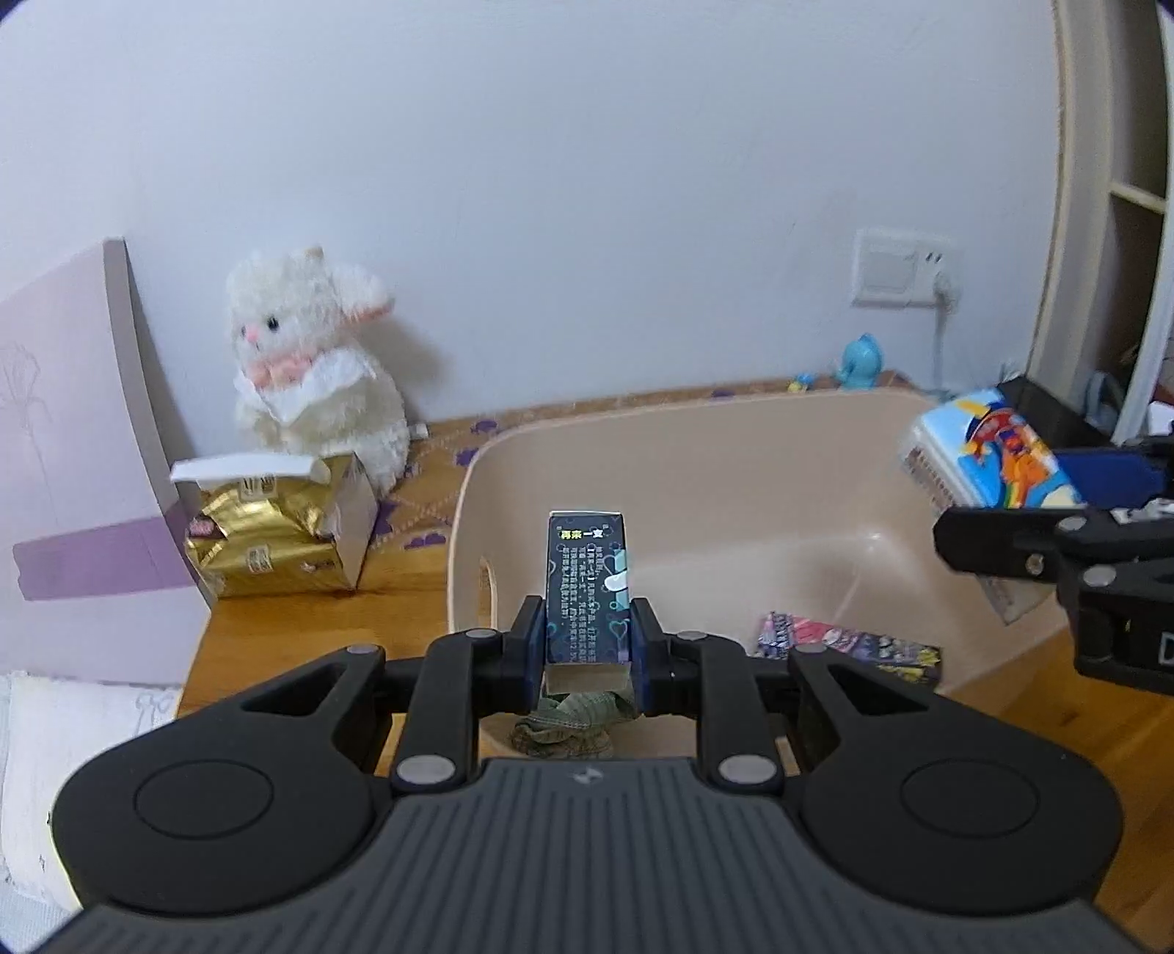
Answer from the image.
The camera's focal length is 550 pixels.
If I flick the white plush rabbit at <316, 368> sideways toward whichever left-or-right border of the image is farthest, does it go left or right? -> Right
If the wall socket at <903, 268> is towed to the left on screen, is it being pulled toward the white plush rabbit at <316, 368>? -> Yes
